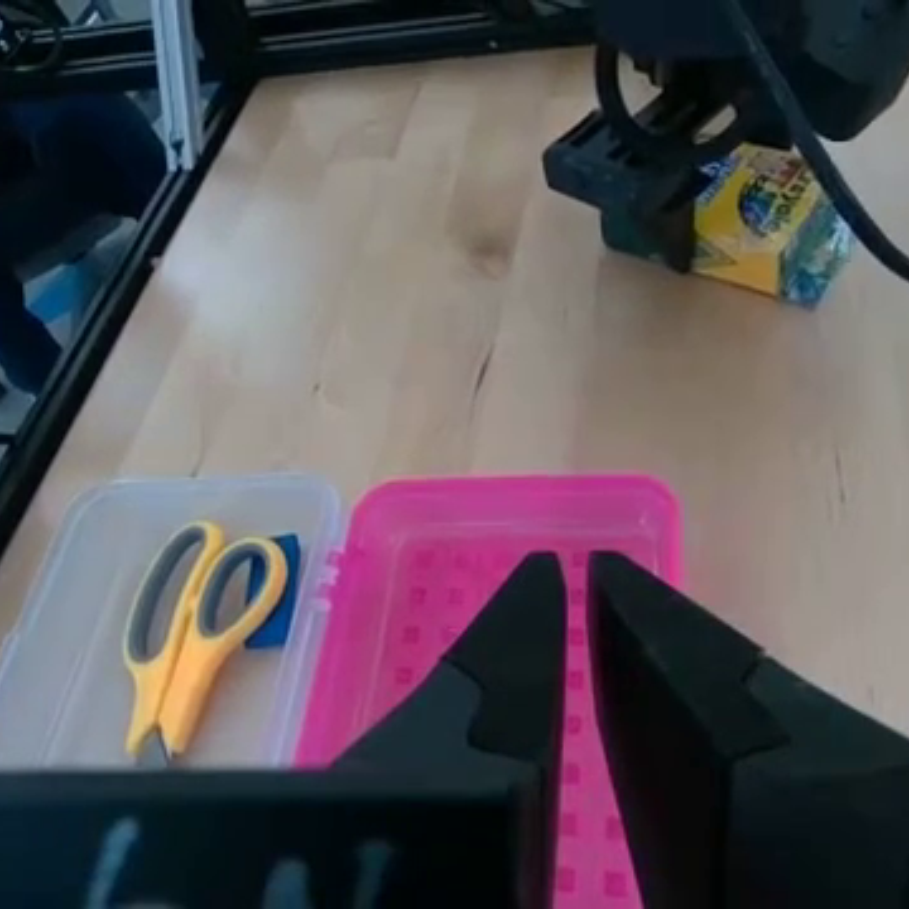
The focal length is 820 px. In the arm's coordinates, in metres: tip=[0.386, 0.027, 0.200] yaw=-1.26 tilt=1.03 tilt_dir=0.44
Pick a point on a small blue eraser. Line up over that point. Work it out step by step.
Small blue eraser: at (276, 622)
Spot straight below the gripper: (658, 880)
Error right in the image ≈ -0.151 m
Error up in the image ≈ 0.103 m
Image right, in the arm's axes = (cos(yaw), sin(yaw)) = (cos(-1.26), sin(-1.26)) = (0.306, -0.952)
Image up, in the arm's axes = (-sin(yaw), cos(yaw)) = (0.952, 0.306)
Move = error right · image right + error up · image up = -0.151 · (0.306, -0.952) + 0.103 · (0.952, 0.306) = (0.052, 0.175) m
New position = tip + move = (0.386, 0.027) + (0.052, 0.175) = (0.438, 0.202) m
Distance to move = √(0.052² + 0.175²) = 0.183 m
Lined up before moving (within 0.02 m)? 0.183 ≥ 0.02, so no
